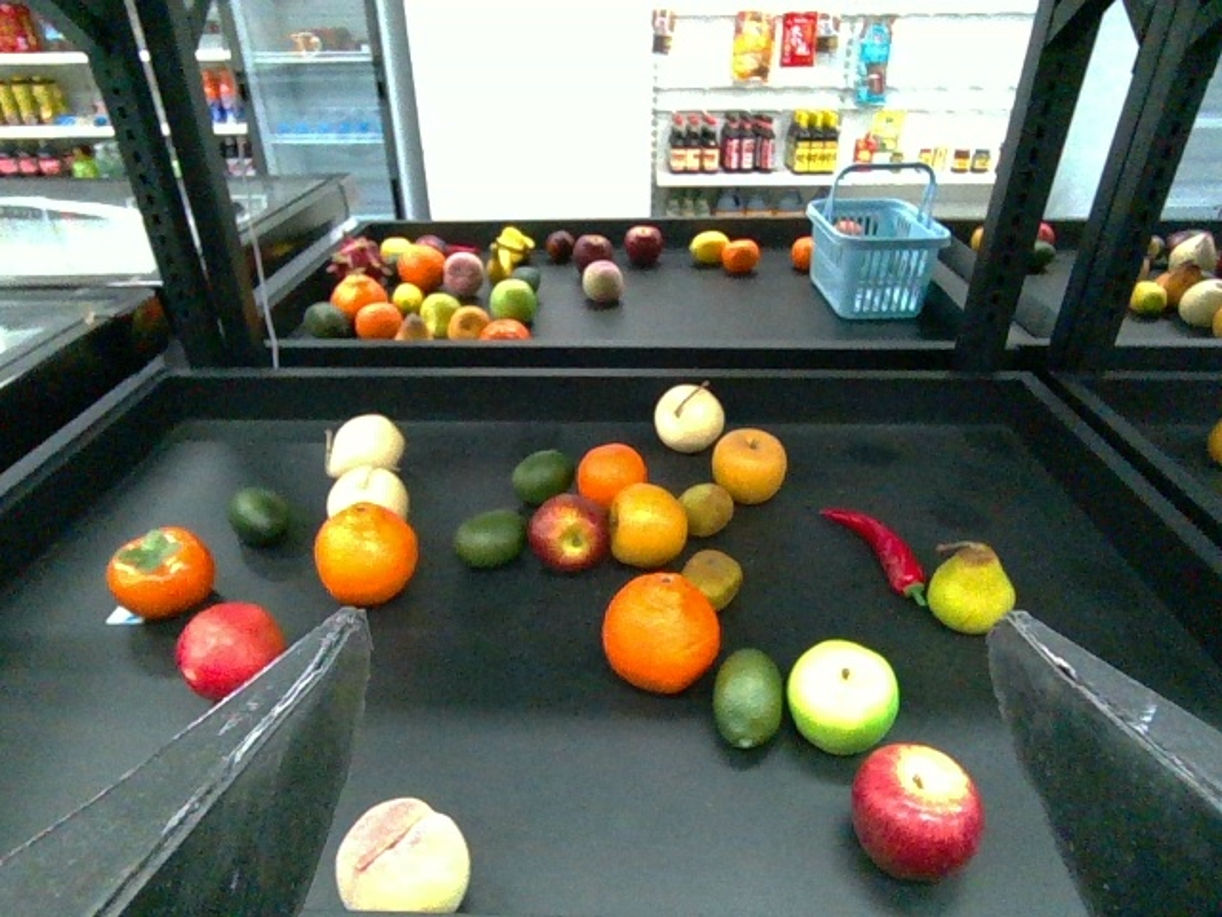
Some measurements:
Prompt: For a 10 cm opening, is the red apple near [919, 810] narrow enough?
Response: yes

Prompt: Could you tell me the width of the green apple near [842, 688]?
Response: The physical width of the green apple near [842, 688] comes out to 8.4 cm.

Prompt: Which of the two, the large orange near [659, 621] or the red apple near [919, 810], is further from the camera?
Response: When the large orange near [659, 621] and the red apple near [919, 810] are compared by camera distance, the farther is the large orange.

